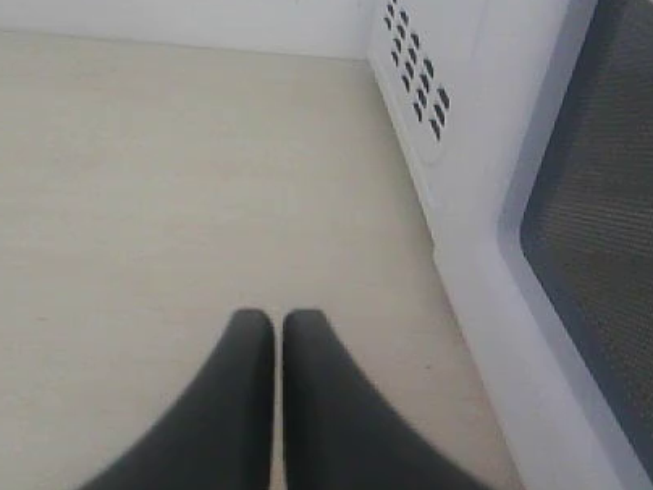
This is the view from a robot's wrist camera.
In the depth comparison of the surface at (472, 254) and the surface at (370, 4), the closer one is the surface at (472, 254).
Seen from the camera, the surface at (259, 270) lies at a depth of 44.2 centimeters.
The camera is separated from the surface at (464, 257) by 41.5 centimeters.
By my estimate, the surface at (445, 104) is 44.4 centimeters from the camera.
